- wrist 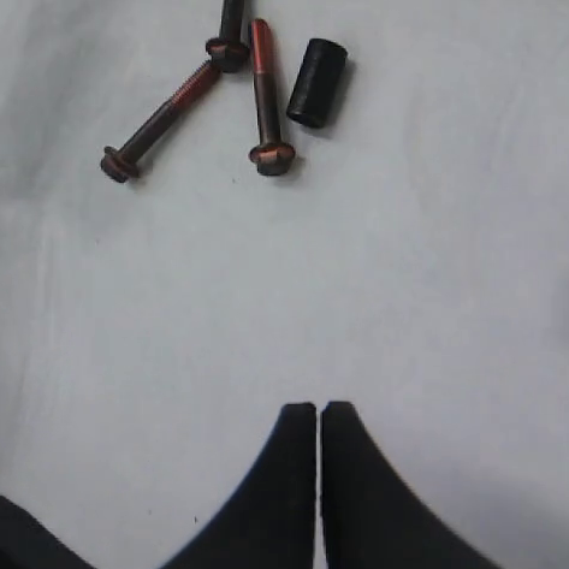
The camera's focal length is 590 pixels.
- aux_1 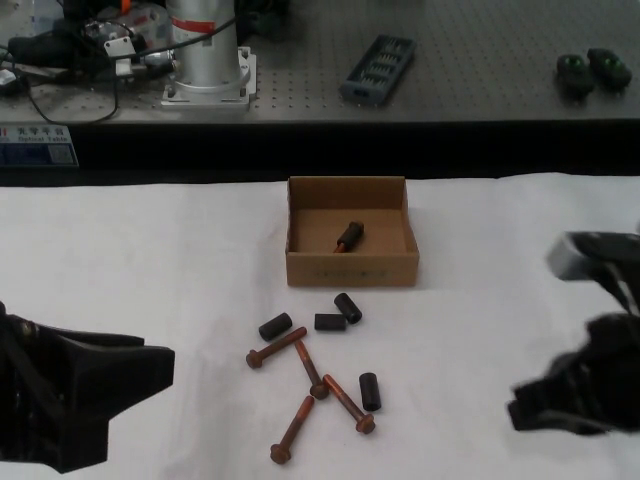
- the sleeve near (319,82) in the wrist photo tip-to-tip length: 0.03 metres.
